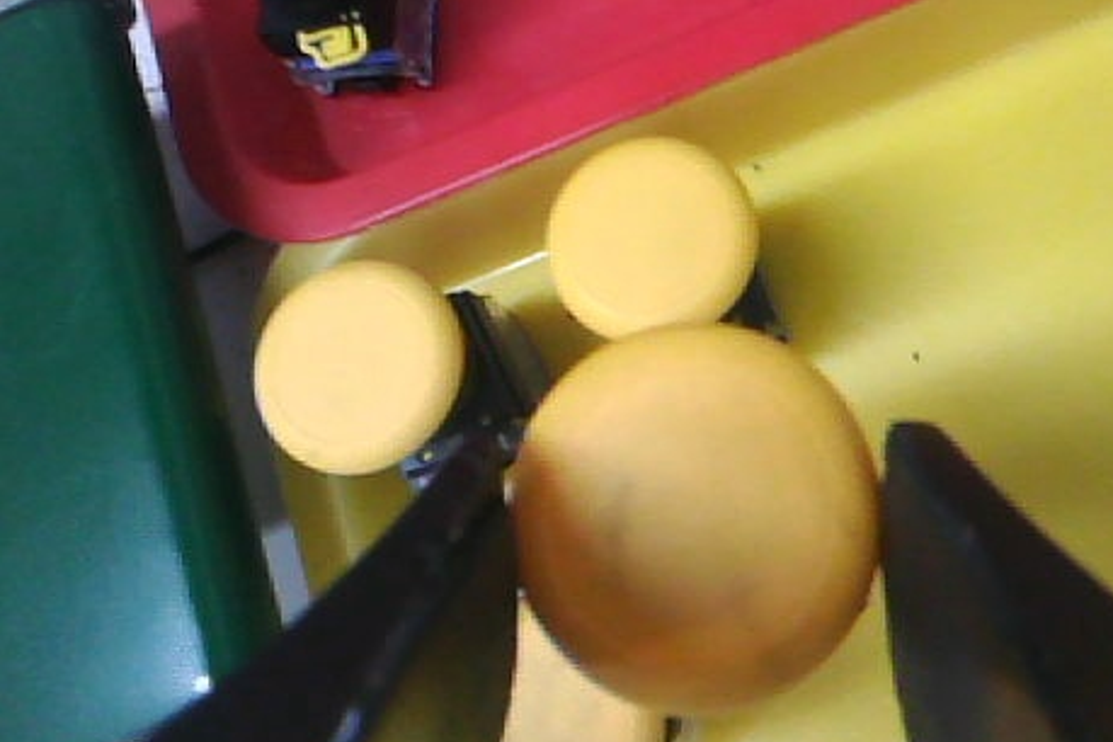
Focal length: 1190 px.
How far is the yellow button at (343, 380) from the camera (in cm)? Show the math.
Actual size ≈ 3.8 cm
Edge pixels: (280, 444), (432, 292)
Apparent size = √((432 − 280)² + (444 − 292)²) = 215 px
Distance from the camera = focal length × actual size / apparent size = 1190 × 3.8 / 215 = 21.0 cm
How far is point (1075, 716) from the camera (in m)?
0.068
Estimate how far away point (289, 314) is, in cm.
21.7
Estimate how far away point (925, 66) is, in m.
0.280
